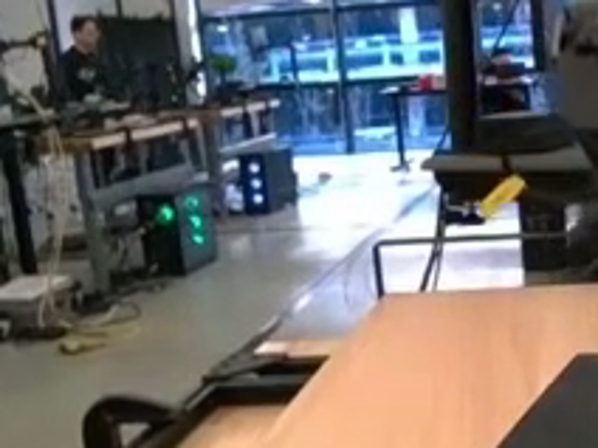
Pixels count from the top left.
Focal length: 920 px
Q: How far does the camera sit from the spot at (218, 108)? No need to be exact.
A: About 4.9 m from the camera.
Q: between the spot at (399, 66) and the spot at (7, 266) which is further from camera
A: The spot at (399, 66) is farther.
Q: So how far away from us is the spot at (416, 49) in this picture? No need to be exact.
A: That's 5.0 m.
Q: Tell me the distance between the spot at (399, 66) and the spot at (258, 249). No need to be exact.
A: Estimated: 1.3 m.
